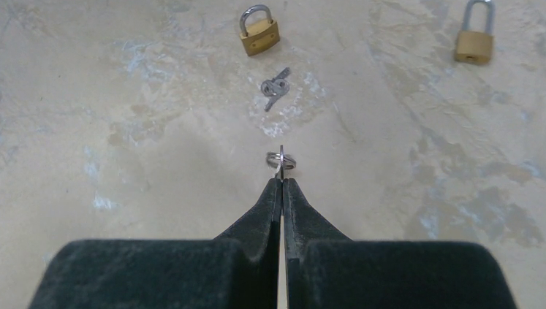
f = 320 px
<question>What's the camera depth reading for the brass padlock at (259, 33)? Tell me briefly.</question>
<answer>Close to 11.4 inches.</answer>
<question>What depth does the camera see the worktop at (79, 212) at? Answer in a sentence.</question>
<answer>That's 12.1 inches.</answer>
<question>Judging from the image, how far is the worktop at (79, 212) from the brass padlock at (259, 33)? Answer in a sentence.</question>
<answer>I get 9.5 inches.</answer>
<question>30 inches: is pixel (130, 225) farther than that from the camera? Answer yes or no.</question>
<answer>no</answer>
